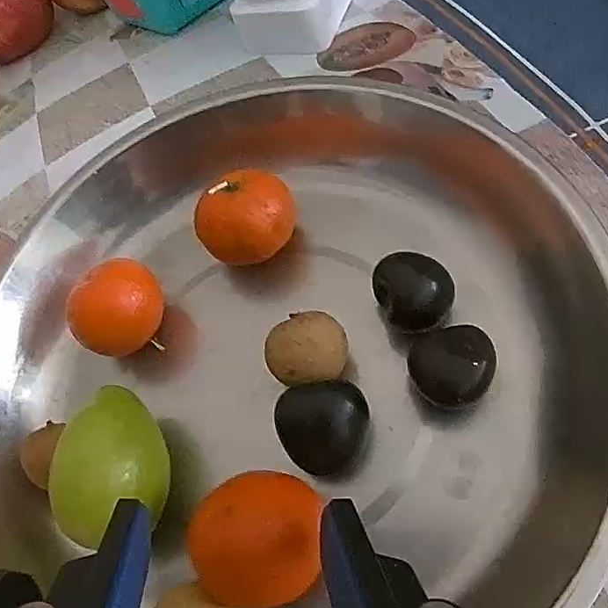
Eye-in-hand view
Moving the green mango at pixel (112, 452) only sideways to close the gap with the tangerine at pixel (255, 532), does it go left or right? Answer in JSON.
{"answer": "right"}
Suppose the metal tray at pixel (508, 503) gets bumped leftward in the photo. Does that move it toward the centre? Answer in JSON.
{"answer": "yes"}
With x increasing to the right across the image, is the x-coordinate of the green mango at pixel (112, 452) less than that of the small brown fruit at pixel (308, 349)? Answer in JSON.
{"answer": "yes"}
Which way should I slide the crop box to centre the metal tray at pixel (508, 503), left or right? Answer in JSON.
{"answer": "right"}
